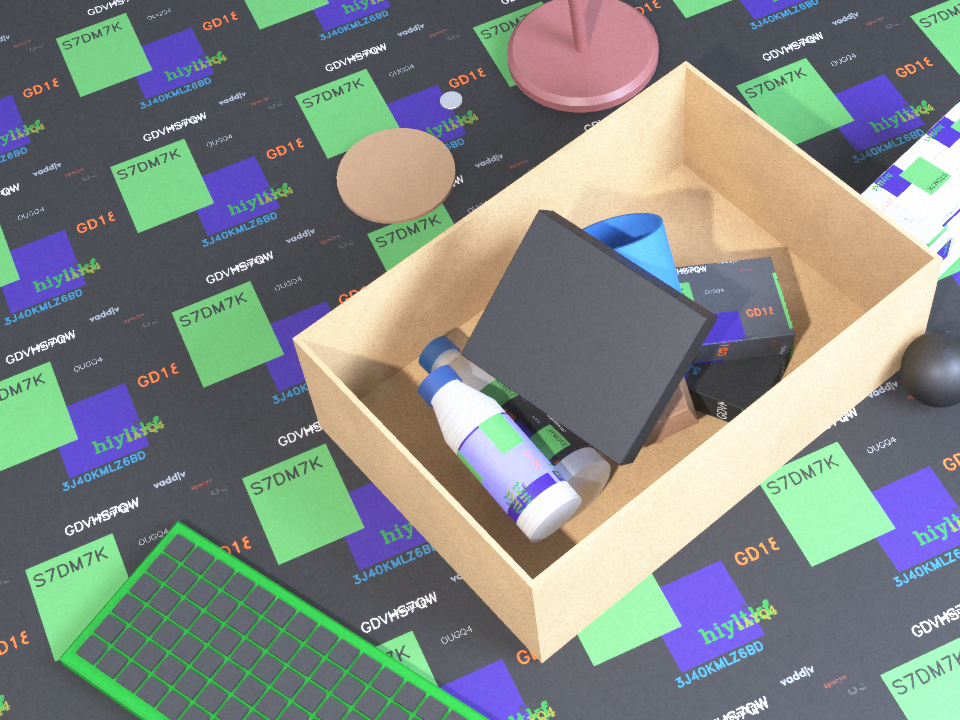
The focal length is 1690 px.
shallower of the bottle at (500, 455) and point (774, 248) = The bottle at (500, 455).
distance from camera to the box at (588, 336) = 45 in.
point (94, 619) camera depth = 47 in.
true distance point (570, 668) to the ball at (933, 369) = 13 in.
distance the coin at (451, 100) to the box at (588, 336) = 15 in.
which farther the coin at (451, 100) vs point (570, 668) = The coin at (451, 100).
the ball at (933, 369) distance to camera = 48 in.
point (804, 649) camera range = 46 in.
